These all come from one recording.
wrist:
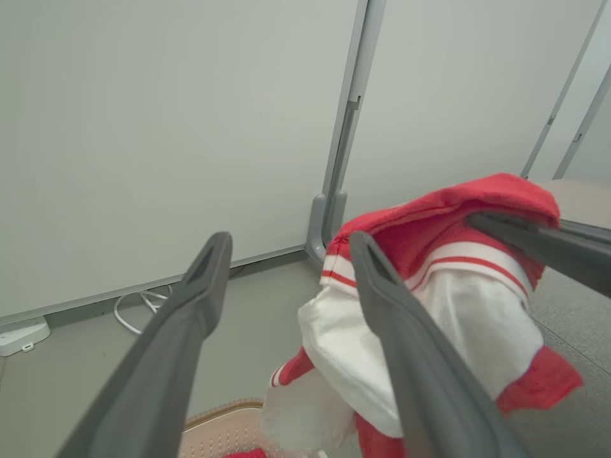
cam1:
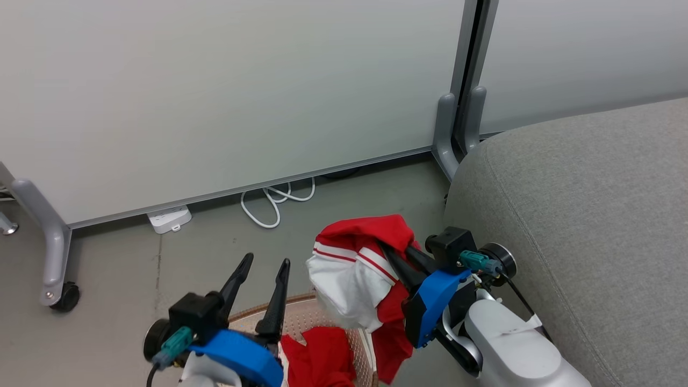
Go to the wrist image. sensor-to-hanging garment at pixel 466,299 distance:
14.7 cm
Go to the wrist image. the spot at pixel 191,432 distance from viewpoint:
39.6 cm
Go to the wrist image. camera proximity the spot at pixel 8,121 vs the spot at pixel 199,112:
the spot at pixel 8,121
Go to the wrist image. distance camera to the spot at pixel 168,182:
60.3 cm
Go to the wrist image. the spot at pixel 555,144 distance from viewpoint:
127.6 cm
